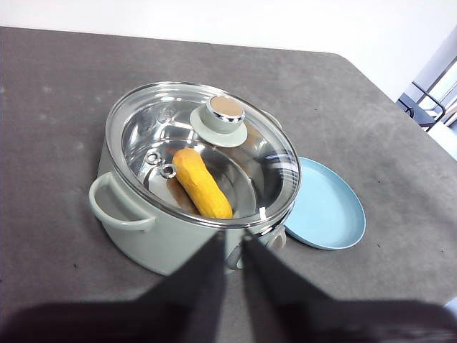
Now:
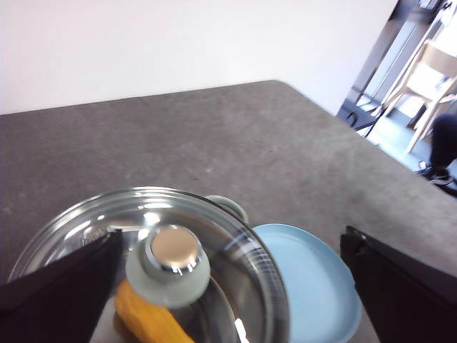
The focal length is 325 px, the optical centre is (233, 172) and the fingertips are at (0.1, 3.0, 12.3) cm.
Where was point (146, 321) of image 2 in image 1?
[193, 172]
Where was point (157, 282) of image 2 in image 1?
[209, 128]
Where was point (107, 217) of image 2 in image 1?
[181, 99]
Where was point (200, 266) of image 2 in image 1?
[240, 127]
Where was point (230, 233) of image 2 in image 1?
[263, 134]
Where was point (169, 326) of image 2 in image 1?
[209, 181]
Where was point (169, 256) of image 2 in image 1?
[222, 111]
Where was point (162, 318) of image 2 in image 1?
[205, 175]
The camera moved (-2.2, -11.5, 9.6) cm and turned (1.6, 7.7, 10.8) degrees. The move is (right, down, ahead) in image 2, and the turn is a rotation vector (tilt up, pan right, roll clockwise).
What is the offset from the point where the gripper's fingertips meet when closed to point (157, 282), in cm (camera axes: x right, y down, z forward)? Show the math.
Same point in image 1: (209, 128)
Lens distortion: small
With the camera's turn undone = (209, 128) rotated by (-1.6, -7.7, -10.8) degrees = (158, 146)
Shift in y = 146 - 282 = -136 px
Pixels from centre = 146 - 172 = -26 px
Depth = (focal length * move down - pixels from centre * move ahead) / shift = (325 * (-11.5) - (-26) * 9.6) / (-136) = (-3737.5 - (-249.6)) / (-136) = -3487.9 / (-136) = 25.6 cm
Right of the camera = (x - centre x) * depth / focal length = (157 - 233) * 25.6 / 325 = -6.0 cm
Down from the camera = (y - centre y) * depth / focal length = (282 - 172) * 25.6 / 325 = 8.7 cm
Offset = (right, down, depth) - fingertips = (-6.0, 8.7, 25.6) - (0.1, 3.0, 12.3) = (-6.1, 5.7, 13.3) cm
If I closed now, would that point be between the fingertips? no
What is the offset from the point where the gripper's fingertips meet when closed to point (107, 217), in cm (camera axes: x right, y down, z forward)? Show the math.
Same point in image 1: (181, 99)
Lens distortion: small
With the camera's turn undone = (181, 99) rotated by (-1.6, -7.7, -10.8) degrees = (123, 122)
Shift in y = 122 - 217 = -95 px
Pixels from centre = 122 - 172 = -50 px
Depth = (focal length * move down - pixels from centre * move ahead) / shift = (325 * (-11.5) - (-50) * 9.6) / (-95) = (-3737.5 - (-480)) / (-95) = -3257.5 / (-95) = 34.3 cm
Right of the camera = (x - centre x) * depth / focal length = (107 - 233) * 34.3 / 325 = -13.3 cm
Down from the camera = (y - centre y) * depth / focal length = (217 - 172) * 34.3 / 325 = 4.7 cm
Offset = (right, down, depth) - fingertips = (-13.3, 4.7, 34.3) - (0.1, 3.0, 12.3) = (-13.4, 1.7, 22.0) cm
If I closed now, would that point be between the fingertips? no
